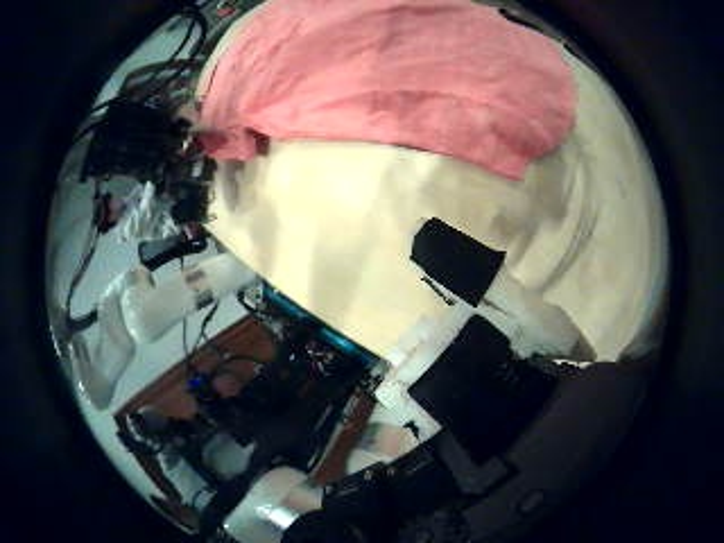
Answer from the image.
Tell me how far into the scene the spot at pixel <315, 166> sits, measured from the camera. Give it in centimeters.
17.1 centimeters
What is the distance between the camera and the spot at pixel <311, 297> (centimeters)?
25.2 centimeters
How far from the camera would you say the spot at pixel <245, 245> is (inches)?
11.4 inches
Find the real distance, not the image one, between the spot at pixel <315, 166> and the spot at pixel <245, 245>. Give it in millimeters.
218 millimeters
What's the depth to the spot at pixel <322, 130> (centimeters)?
12.2 centimeters
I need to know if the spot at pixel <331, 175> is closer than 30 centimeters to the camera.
yes
